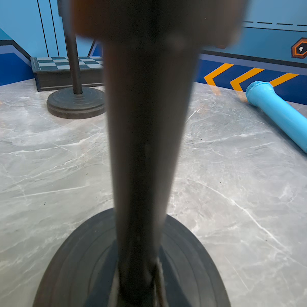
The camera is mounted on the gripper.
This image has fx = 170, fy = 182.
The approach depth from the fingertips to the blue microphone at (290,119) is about 21 cm.
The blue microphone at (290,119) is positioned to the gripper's right.
